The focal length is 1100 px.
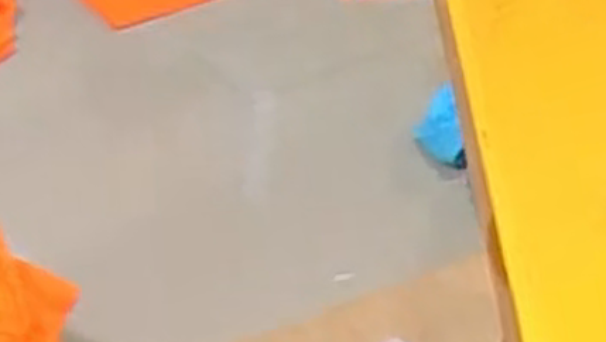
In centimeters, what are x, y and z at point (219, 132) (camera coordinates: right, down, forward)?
(-16.1, -7.5, 213.4)

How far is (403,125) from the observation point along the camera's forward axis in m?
1.970

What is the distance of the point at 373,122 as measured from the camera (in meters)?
1.967

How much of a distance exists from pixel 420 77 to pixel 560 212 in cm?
167.0

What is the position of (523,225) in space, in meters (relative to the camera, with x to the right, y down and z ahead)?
(0.047, 0.012, 0.233)

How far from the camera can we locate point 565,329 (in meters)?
0.240

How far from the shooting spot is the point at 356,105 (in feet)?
6.380

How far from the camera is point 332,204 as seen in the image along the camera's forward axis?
2.170 metres

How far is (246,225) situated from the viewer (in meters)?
2.305

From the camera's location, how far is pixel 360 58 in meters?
1.867

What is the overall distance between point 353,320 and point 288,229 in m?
1.497

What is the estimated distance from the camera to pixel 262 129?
6.830 feet

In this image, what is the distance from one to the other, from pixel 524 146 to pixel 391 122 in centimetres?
175.1

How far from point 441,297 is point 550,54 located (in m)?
0.601

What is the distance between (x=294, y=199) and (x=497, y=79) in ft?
6.528

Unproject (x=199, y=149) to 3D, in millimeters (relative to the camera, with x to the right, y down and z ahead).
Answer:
(-205, -43, 2187)

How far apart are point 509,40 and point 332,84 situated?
1.711 m

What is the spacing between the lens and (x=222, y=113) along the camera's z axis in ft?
6.868
